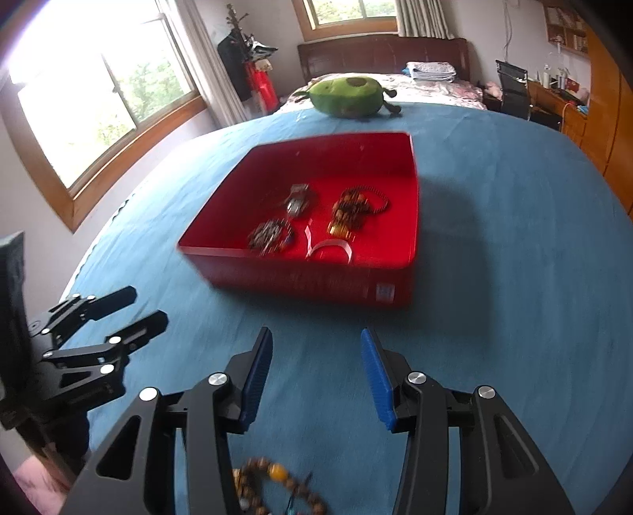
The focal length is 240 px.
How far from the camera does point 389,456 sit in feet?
0.471

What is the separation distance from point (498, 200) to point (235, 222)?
380 millimetres

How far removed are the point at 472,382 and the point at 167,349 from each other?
328 mm

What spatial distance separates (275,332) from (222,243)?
159 millimetres

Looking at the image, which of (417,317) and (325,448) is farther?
(417,317)

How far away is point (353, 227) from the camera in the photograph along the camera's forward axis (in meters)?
0.286

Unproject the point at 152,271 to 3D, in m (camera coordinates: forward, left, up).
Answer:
(0.345, 0.277, -0.002)

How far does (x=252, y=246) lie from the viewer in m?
0.303

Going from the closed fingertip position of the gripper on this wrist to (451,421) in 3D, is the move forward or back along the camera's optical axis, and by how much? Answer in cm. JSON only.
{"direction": "back", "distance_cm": 6.8}

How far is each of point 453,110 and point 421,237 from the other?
485 millimetres

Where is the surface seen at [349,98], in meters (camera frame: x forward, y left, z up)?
(0.455, -0.078, 0.394)

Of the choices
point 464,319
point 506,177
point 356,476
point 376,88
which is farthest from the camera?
point 376,88

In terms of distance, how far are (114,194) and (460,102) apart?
247.3 centimetres

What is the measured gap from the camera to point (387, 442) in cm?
15.2

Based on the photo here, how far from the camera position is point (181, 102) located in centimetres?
142.4

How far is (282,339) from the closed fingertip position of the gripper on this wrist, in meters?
0.108

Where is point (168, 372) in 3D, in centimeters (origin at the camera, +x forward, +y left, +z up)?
(23.1, 17.4, -12.1)

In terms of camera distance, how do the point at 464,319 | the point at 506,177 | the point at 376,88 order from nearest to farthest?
the point at 464,319
the point at 506,177
the point at 376,88

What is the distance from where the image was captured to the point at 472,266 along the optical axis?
218mm

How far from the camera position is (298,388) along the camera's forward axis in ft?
0.643

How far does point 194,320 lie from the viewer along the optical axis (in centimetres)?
26.6

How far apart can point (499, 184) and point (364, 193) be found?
0.708ft

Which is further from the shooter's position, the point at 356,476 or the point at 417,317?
the point at 417,317

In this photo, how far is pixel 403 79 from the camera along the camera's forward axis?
1585mm

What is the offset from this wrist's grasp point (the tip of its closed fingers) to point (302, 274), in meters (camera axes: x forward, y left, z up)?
(0.078, 0.013, 0.033)

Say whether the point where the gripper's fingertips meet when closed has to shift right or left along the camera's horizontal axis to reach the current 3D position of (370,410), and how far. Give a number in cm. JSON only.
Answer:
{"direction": "right", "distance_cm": 4.3}

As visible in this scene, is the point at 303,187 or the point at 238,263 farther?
the point at 303,187
